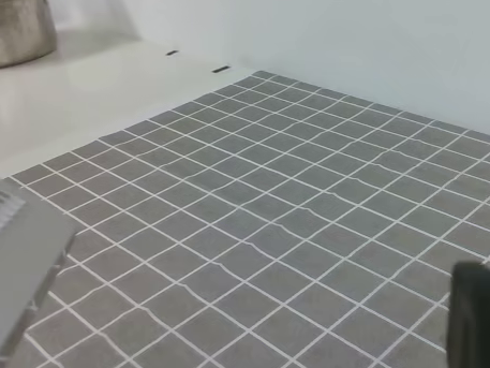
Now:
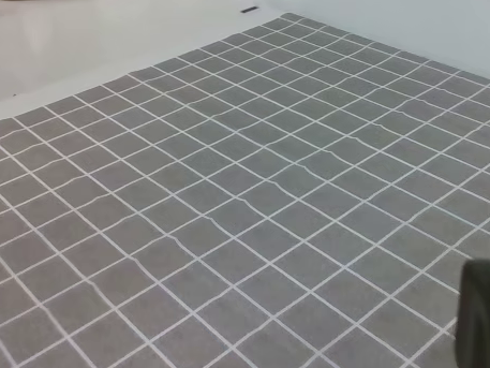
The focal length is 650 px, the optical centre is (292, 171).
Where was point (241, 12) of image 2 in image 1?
[213, 72]
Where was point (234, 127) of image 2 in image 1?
[208, 187]
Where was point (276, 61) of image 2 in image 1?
[249, 119]
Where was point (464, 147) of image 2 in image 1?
[444, 197]
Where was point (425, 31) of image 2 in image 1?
[396, 83]
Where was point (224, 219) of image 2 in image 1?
[200, 285]
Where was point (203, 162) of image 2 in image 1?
[176, 226]
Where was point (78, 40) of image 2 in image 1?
[48, 107]
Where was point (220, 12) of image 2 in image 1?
[191, 73]
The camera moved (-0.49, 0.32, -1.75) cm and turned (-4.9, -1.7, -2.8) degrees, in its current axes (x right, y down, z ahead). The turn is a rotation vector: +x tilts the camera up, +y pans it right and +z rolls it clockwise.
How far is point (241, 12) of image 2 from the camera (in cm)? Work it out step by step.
Match in image 1: (213, 72)
Lens distortion: small
Without the rotation = (213, 72) rotated by (4.9, 1.7, 2.8) degrees = (238, 11)
Disparity in x = 238 − 241 = -3 px, too small to triangulate
Estimated depth ≈ 106.1 cm
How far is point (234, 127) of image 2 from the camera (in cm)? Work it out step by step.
Match in image 1: (208, 187)
Lens distortion: small
Without the rotation = (208, 187) rotated by (4.9, 1.7, 2.8) degrees = (228, 128)
Disparity in x = 228 − 234 = -6 px, too small to triangulate
Estimated depth ≈ 72.0 cm
